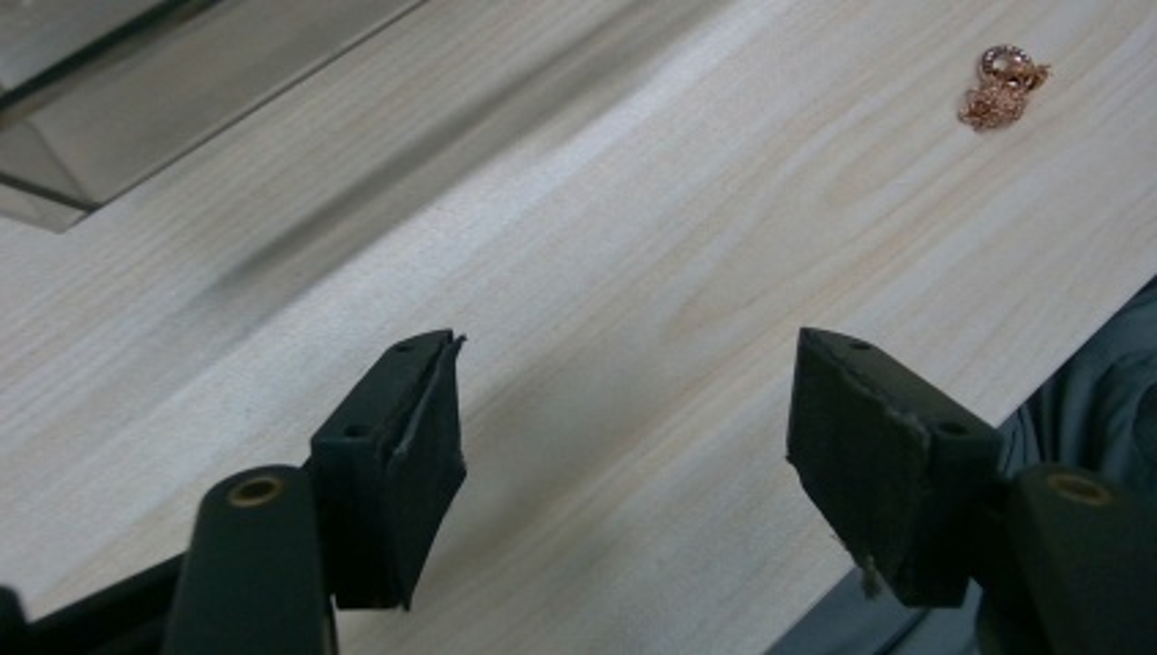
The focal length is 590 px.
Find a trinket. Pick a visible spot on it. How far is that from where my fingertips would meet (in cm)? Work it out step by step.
Where the fingertips would meet: at (632, 361), depth ≈ 11.2 cm
Trinket: at (1002, 85), depth ≈ 15.2 cm
Forward = object depth − fingertip depth = 15.2 − 11.2 = 4.0 cm
Right of the fingertips ≈ 10.0 cm
Down from the fingertips ≈ -6.9 cm
Straight-line distance = √(forward² + right² + down²) = √(4.0² + 10.0² + (-6.9)²) = 12.8 cm
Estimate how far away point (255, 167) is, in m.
0.131
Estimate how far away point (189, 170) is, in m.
0.129
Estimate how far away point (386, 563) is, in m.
0.066
